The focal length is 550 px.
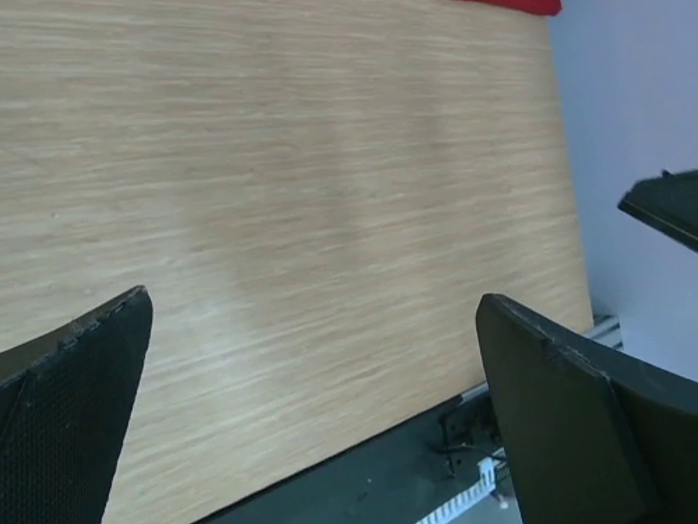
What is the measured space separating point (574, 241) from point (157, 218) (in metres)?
0.613

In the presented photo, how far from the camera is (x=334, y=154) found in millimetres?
558

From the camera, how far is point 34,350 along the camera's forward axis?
0.100 m

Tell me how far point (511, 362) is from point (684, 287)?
0.790 metres

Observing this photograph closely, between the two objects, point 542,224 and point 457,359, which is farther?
point 542,224

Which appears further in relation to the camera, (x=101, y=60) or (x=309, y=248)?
(x=309, y=248)

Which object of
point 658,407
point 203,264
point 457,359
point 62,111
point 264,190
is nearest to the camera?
point 658,407

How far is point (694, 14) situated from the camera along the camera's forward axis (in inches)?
27.65

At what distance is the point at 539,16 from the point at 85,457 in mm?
857

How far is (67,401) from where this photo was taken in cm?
10.0

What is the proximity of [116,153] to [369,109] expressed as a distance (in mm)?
273

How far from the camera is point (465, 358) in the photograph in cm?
66.3

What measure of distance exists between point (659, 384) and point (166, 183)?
0.426 metres

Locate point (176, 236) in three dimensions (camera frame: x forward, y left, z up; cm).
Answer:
(45.5, 14.5, 2.1)

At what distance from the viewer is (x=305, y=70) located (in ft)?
1.772

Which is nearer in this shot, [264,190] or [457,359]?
[264,190]

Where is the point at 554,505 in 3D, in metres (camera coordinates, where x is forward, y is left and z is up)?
(0.106, -0.039, -0.046)

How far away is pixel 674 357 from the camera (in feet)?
2.681

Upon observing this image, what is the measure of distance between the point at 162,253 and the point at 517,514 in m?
0.552

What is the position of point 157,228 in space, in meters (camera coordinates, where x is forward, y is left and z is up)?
(0.446, 0.158, 0.028)

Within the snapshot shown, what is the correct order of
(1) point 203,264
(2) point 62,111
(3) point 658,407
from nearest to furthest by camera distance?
(3) point 658,407
(2) point 62,111
(1) point 203,264

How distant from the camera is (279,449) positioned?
0.508 m

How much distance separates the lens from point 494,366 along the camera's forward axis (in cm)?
13.9
